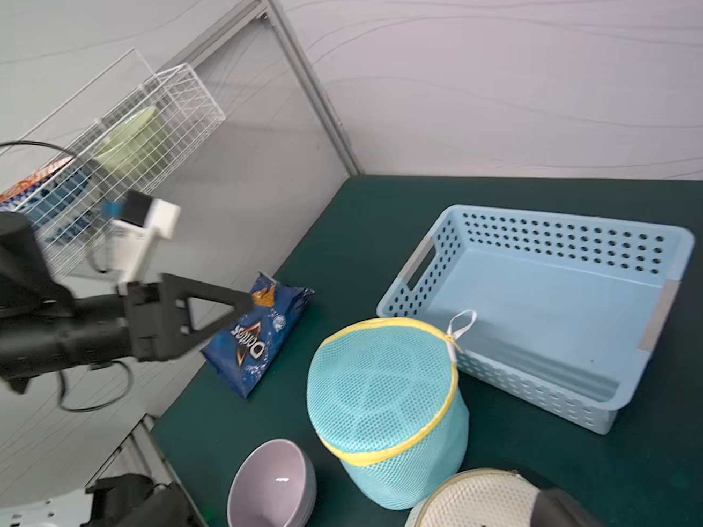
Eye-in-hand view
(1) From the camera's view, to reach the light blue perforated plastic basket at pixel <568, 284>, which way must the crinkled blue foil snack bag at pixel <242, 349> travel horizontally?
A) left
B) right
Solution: B
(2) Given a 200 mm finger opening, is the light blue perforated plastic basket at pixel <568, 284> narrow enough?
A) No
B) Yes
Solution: A
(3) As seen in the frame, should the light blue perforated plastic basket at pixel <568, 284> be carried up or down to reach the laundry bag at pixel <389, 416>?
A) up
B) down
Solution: B
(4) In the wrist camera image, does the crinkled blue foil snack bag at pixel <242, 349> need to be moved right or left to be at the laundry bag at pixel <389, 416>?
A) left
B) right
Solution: B
